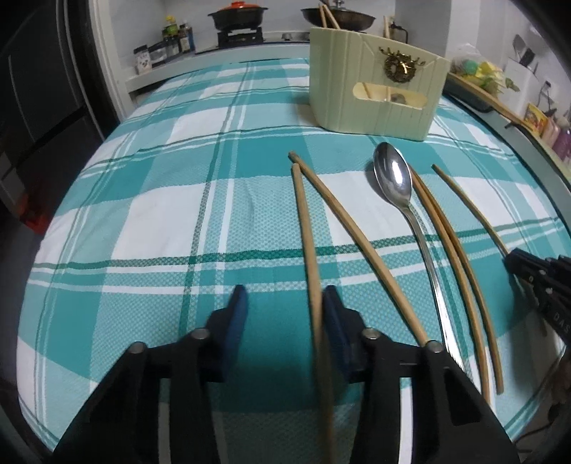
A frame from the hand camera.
Determine the distance from the spoon at 394,178 to the surface at 177,185. Tell me briefly.

About 0.191 m.

Determine the distance from the surface at 456,173 to the surface at 311,193. Tell me briefly.

About 0.191 m.

Determine the distance from the surface at 215,61 to the surface at 415,256. Tell me briefly.

About 0.730 m.

Determine the distance from the surface at 383,321 to the surface at 419,110. Tell me briefly.

About 0.238 m.

